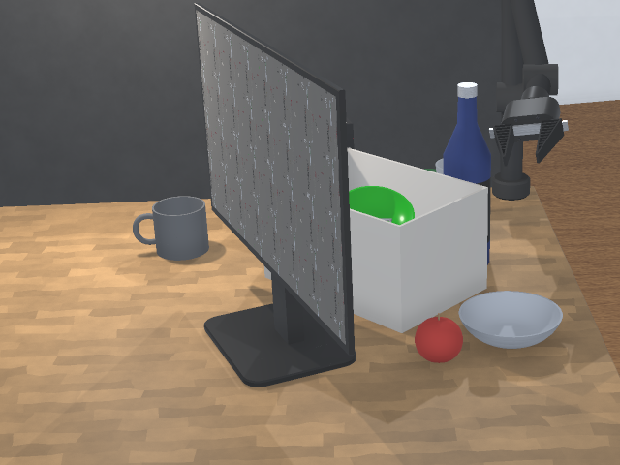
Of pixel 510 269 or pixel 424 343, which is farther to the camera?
pixel 510 269

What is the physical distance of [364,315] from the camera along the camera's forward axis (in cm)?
181.6

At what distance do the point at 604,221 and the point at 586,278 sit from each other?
467 millimetres

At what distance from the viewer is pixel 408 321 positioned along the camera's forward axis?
177.1cm

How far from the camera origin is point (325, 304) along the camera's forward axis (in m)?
1.519

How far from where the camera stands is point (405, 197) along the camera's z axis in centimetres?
195.7

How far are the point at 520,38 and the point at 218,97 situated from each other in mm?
612

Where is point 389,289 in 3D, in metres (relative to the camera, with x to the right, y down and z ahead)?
(0.117, 0.083, 1.757)

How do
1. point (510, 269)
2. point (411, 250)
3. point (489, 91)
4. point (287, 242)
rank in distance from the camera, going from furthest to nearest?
point (489, 91)
point (510, 269)
point (411, 250)
point (287, 242)

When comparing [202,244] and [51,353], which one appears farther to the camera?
[202,244]

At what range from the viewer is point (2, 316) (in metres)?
1.883

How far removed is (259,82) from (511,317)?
1.711 feet

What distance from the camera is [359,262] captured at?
1.787 metres

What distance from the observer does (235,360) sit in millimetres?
1694

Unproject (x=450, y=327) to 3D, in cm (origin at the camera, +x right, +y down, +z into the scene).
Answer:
(19.4, 13.1, 165.6)

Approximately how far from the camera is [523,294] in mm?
1785

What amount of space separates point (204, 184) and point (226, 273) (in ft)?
1.830

